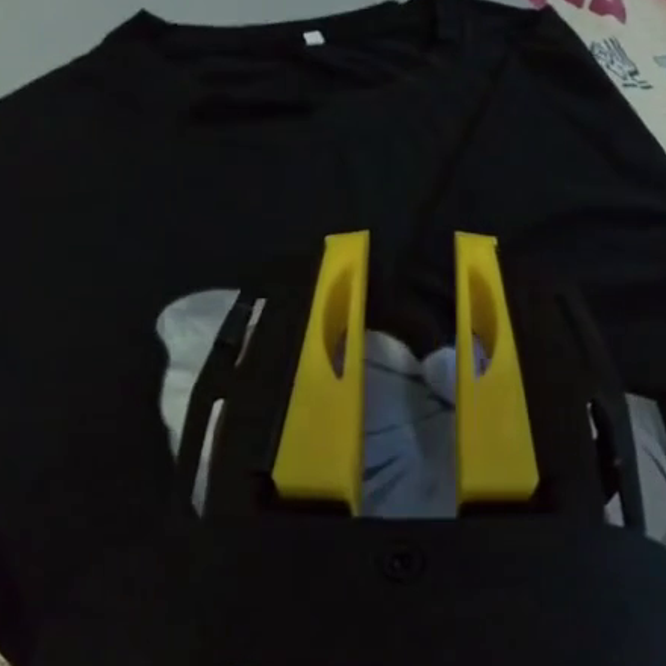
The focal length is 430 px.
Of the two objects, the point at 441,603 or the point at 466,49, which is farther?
the point at 466,49

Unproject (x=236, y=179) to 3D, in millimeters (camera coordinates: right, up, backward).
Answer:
(-59, 88, -241)

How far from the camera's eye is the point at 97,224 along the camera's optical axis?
0.750 ft

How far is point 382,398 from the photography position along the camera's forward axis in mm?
229

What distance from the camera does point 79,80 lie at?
243 millimetres

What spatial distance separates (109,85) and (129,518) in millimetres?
265

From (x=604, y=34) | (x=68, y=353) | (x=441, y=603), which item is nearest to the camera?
(x=441, y=603)

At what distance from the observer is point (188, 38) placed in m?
0.258

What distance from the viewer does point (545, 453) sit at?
6.7 centimetres

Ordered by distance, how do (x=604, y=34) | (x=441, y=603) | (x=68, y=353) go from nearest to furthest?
(x=441, y=603) < (x=68, y=353) < (x=604, y=34)

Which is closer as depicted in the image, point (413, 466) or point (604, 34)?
point (413, 466)

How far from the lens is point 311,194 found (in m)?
0.243

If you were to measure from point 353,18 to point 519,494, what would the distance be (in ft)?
1.136

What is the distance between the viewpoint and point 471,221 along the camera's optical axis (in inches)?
9.84

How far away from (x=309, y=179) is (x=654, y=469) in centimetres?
29.4

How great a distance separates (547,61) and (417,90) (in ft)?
0.453

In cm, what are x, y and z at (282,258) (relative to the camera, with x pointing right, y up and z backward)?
(-2.8, 4.0, -23.5)

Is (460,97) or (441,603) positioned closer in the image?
(441,603)

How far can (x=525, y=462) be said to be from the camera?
0.067 m

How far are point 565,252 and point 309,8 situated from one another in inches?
11.09

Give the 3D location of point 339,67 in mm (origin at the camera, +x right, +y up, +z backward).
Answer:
(-1, 185, -263)

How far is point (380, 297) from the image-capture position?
236 millimetres

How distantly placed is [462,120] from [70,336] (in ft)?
0.934
